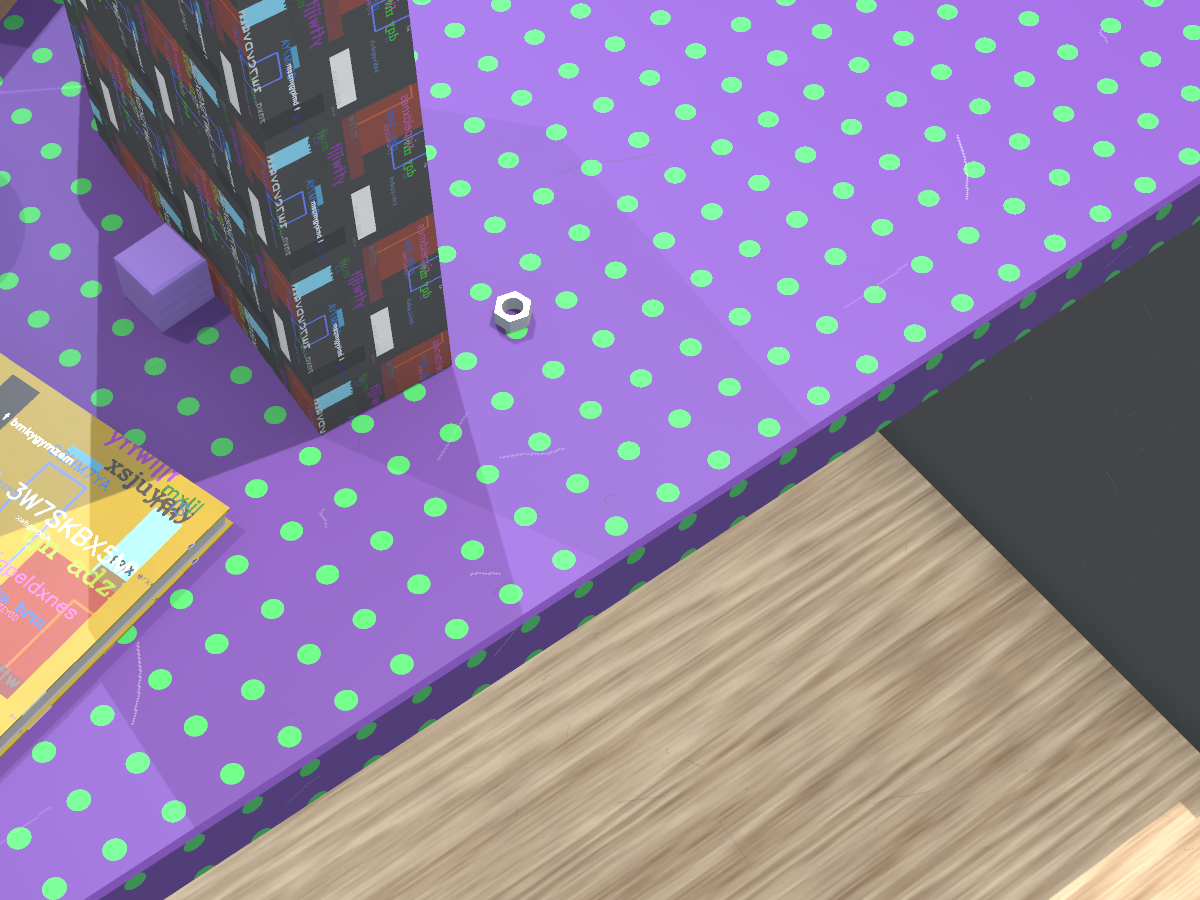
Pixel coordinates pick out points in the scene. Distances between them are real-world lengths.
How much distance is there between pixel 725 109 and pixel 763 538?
27.79 inches

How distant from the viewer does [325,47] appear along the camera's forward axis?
0.88 meters

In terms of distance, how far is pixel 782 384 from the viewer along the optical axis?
1.04 meters

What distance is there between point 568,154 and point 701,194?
0.06 meters

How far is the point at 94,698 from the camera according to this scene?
0.97 metres

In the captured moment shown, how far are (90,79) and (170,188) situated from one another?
64 millimetres

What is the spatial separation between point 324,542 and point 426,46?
24.0cm

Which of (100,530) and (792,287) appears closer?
(100,530)

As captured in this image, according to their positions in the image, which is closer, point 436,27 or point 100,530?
point 100,530

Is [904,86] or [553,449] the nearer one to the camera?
[553,449]

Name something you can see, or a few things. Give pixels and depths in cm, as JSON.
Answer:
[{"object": "nut", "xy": [509, 304], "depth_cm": 106.1}]

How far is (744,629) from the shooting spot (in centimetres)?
175.6

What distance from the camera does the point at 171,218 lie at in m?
1.08

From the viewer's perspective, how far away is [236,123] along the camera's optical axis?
0.92m

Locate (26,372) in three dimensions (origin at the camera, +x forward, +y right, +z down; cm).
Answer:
(104.0, -21.2, -2.9)

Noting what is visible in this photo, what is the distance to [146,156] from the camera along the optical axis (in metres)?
1.06

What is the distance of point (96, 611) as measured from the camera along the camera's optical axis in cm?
98.0

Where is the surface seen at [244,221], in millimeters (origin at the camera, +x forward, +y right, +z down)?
(974, -123, -79)
